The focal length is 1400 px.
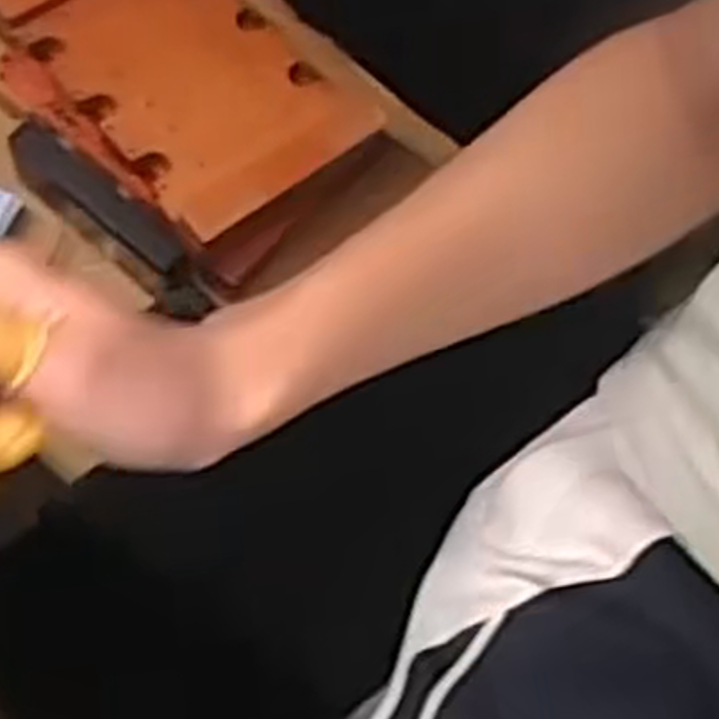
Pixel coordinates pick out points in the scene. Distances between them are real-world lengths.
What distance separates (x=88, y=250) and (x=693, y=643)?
1.997ft

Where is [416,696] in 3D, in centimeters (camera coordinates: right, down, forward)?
(1.9, 11.9, 51.3)

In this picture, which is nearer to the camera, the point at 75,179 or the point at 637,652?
the point at 637,652

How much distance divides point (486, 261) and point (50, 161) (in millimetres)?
546

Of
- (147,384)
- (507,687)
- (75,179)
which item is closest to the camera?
(147,384)

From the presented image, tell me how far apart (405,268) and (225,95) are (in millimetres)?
542

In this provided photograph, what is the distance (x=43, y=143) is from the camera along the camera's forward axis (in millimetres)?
958

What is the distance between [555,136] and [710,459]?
12.9cm

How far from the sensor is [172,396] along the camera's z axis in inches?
17.62

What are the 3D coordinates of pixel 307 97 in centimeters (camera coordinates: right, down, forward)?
(-3.7, -18.8, 99.3)

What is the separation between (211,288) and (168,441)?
0.536 meters

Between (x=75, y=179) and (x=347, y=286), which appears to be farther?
(x=75, y=179)

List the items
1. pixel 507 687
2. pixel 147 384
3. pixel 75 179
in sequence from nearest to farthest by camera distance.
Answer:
pixel 147 384 → pixel 507 687 → pixel 75 179

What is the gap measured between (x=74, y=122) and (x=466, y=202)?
569 mm

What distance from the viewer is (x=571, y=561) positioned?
515 millimetres

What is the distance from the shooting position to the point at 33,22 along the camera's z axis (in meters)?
0.961

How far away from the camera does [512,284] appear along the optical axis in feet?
1.657

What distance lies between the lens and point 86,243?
990mm

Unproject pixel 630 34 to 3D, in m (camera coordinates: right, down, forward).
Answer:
(0.102, -0.123, 0.529)

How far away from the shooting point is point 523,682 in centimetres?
49.5

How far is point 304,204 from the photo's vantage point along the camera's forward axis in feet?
3.139

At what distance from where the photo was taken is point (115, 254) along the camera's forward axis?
0.975 m
